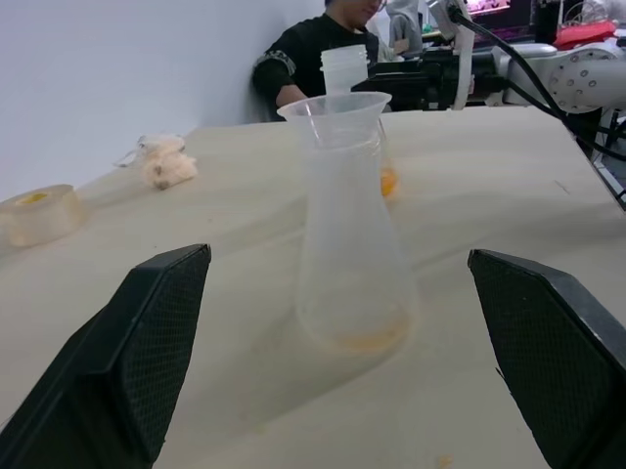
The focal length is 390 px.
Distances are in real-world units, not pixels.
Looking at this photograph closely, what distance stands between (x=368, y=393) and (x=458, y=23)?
31.2cm

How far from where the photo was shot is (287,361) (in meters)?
0.25

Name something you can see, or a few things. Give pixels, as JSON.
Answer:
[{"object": "funnel", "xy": [335, 106]}]

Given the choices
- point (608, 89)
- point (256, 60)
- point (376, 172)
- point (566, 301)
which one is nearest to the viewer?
point (566, 301)

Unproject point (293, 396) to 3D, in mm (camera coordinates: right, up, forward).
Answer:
(-10, -92, 225)

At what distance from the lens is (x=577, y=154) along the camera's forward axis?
485mm

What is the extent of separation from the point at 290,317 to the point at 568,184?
347 mm

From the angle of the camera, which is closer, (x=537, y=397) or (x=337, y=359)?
(x=537, y=397)

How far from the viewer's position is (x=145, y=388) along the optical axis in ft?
0.21

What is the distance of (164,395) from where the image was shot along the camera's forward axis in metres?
0.07

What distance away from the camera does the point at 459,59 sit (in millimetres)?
345

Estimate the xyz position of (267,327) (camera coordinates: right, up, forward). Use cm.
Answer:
(-3.1, -6.4, 27.7)

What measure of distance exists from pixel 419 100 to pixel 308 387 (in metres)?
0.28

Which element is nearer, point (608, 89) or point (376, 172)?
point (376, 172)

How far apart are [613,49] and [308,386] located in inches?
14.88

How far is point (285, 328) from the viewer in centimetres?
27.3

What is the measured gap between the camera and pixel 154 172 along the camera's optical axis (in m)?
0.60

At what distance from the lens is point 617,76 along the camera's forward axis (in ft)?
1.05
